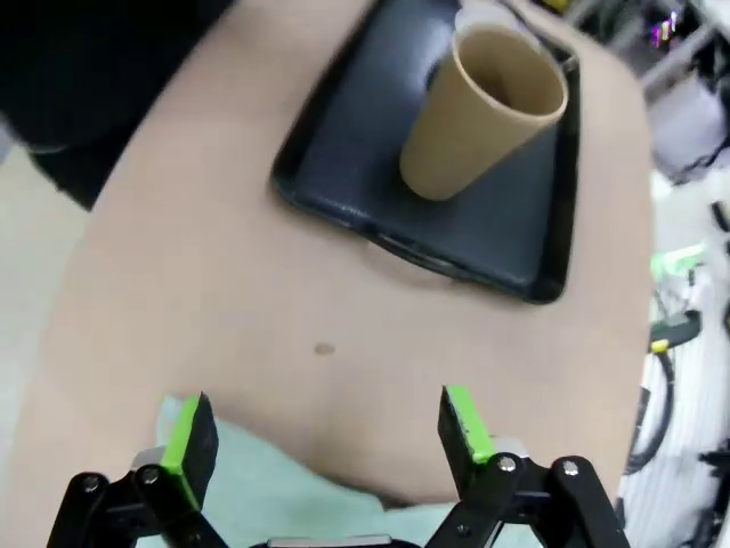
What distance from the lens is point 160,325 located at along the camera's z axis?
0.31 meters

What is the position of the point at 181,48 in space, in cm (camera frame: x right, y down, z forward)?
(-18.8, -25.3, 37.0)

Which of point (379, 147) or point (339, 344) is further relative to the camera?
point (379, 147)

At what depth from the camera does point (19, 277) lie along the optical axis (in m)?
1.04

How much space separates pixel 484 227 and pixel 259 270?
0.21 meters

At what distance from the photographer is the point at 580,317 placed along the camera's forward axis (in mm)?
388

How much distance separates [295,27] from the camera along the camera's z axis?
40.7 centimetres

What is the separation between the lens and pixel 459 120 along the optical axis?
25.1cm

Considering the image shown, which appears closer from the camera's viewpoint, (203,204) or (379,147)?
(203,204)

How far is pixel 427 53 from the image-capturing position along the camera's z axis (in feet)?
1.41

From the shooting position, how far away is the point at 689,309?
57.2 cm

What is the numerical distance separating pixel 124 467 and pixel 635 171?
67.4cm

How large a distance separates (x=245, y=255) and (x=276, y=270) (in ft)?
0.10

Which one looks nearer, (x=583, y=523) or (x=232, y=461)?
(x=583, y=523)

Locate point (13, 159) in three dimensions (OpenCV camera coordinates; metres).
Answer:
(-1.283, -0.463, 1.113)

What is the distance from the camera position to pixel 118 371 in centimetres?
29.5

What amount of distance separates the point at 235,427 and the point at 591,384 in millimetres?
345
